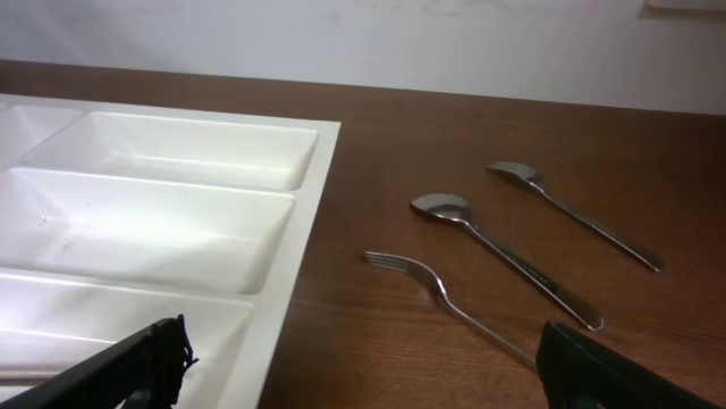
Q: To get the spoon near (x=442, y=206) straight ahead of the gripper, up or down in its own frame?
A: The gripper should go down.
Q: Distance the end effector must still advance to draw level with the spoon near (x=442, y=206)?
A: The spoon near (x=442, y=206) is 250mm ahead.
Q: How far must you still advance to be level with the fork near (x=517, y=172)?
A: Roughly 310mm ahead of the tips.
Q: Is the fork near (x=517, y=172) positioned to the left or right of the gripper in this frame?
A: Right for the fork near (x=517, y=172).
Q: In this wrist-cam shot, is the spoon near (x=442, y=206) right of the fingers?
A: yep
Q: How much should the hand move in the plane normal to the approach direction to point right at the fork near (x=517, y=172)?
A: It's 171mm to the right and 65mm down.
